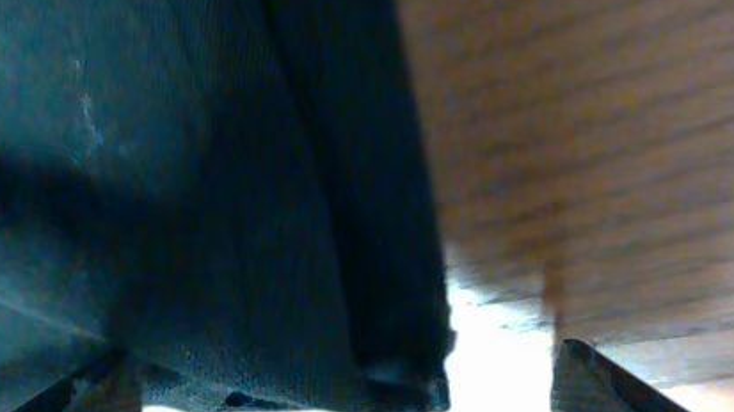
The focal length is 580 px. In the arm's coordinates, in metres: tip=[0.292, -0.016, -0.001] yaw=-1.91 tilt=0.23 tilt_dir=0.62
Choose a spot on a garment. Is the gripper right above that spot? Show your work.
Garment: at (103, 164)
Where the gripper would land: (341, 386)
Gap right in the picture ≈ -0.038 m
Gap up in the picture ≈ 0.036 m
Picture right, in the arm's axes = (cos(yaw), sin(yaw)) = (cos(-1.91), sin(-1.91)) = (-0.333, -0.943)
Picture up, in the arm's axes = (-sin(yaw), cos(yaw)) = (0.943, -0.333)
Move = gap right * picture right + gap up * picture up = -0.038 * (-0.333, -0.943) + 0.036 * (0.943, -0.333) = (0.047, 0.024) m
New position = tip + move = (0.292, -0.016) + (0.047, 0.024) = (0.339, 0.008) m
Distance to move = sqrt(0.047^2 + 0.024^2) = 0.053 m
Lined up (within 0.02 m)? 0.053 >= 0.02, so no
